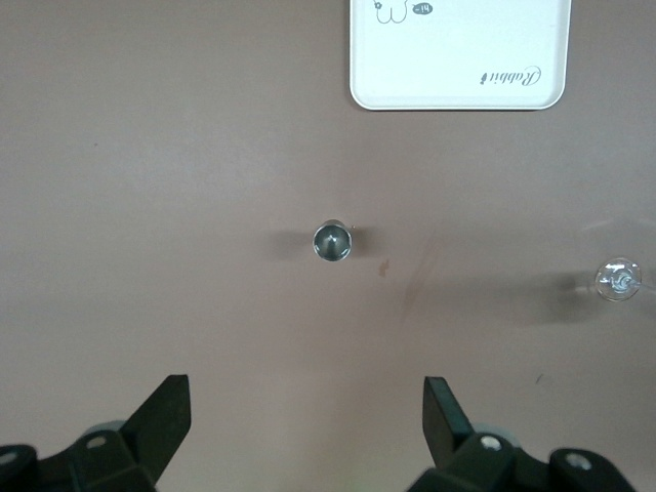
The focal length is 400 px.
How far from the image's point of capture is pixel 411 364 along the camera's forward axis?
637 mm

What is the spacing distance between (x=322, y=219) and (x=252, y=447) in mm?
398

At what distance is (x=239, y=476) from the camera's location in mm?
668

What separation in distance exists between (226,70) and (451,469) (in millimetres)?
602

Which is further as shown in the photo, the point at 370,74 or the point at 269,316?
the point at 269,316

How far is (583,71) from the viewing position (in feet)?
1.88

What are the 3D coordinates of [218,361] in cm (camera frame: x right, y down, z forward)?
(-18.1, 17.9, 63.8)

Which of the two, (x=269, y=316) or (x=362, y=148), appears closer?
(x=362, y=148)

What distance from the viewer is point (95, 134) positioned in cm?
58.8

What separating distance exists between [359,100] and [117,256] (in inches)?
17.28

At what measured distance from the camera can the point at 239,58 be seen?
572 mm

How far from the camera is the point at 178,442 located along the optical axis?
0.15 metres

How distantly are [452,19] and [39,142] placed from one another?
633 millimetres

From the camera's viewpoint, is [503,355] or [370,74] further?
[503,355]

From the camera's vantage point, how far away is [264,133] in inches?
23.10

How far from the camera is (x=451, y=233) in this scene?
0.61m

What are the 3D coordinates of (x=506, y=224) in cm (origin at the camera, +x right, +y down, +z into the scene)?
(26.8, -3.9, 60.4)

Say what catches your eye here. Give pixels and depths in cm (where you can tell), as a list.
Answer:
- glass (617, 279)
- jigger (333, 241): 50.5 cm
